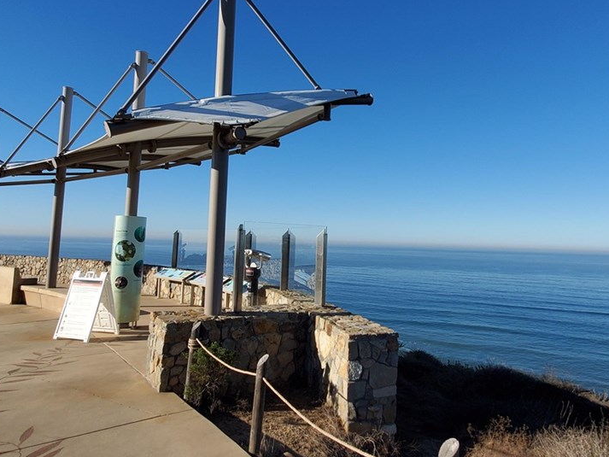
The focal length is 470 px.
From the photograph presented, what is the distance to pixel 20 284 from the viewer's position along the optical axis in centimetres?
1393

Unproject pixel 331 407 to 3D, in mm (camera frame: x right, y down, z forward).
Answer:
(387, 2405, 6584)

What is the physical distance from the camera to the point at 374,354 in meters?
6.26

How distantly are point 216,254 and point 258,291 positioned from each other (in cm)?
360

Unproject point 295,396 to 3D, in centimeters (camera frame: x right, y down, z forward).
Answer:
(-12, 247, 723)

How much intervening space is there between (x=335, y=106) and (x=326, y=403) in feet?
14.0

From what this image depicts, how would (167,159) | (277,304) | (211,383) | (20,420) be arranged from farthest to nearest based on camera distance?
(167,159)
(277,304)
(211,383)
(20,420)

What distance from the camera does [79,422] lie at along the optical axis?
5.15 m

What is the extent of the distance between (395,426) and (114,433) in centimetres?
374

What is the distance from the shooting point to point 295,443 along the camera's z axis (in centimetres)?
547

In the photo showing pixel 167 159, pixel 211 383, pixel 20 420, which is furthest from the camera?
pixel 167 159

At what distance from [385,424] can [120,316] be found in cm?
585

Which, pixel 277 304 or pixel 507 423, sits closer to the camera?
pixel 507 423

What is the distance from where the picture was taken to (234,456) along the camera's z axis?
175 inches

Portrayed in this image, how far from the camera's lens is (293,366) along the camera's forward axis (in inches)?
303

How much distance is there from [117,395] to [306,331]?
290 cm

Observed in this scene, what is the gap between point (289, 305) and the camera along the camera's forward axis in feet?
27.7

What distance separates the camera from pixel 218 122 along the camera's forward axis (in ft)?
19.9

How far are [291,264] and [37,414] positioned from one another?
524 centimetres

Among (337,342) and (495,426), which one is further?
(495,426)

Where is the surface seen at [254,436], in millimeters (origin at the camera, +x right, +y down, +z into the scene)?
(-473, 1989, 4757)

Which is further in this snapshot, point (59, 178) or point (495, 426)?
point (59, 178)

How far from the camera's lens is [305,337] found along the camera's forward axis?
25.5 ft
